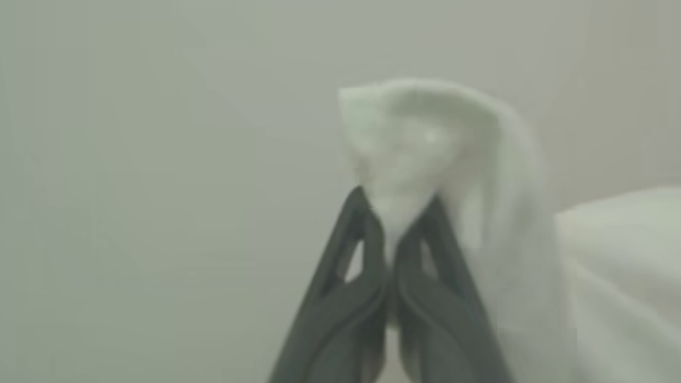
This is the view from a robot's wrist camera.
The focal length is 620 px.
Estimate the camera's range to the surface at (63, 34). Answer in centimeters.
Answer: about 31.6 cm
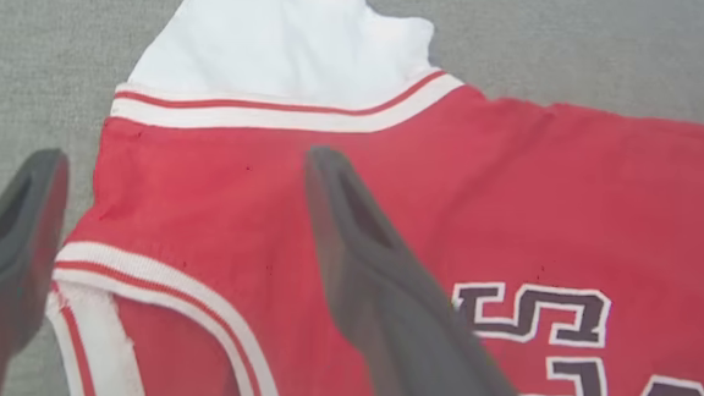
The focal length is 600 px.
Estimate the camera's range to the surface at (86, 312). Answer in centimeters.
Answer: about 20.4 cm
